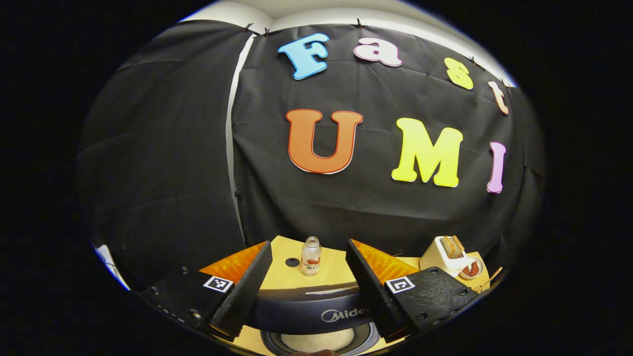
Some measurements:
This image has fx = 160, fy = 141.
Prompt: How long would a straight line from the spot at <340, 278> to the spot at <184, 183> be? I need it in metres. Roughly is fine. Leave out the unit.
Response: 0.73

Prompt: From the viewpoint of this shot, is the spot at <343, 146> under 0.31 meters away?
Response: Nope

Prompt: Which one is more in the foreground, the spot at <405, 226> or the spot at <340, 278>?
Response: spot at <340, 278>

